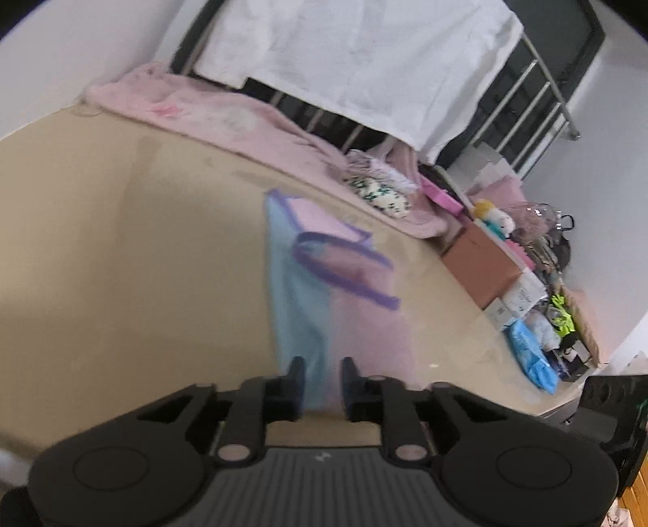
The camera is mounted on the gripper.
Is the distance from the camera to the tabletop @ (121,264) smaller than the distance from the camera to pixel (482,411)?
no
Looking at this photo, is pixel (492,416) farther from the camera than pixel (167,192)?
no
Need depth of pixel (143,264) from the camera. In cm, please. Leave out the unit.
18.3
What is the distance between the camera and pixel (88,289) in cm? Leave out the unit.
14.2
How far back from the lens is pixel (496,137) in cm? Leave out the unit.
90.6
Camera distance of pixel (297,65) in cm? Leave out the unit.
59.3
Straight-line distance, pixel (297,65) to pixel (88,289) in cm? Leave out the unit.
72.8
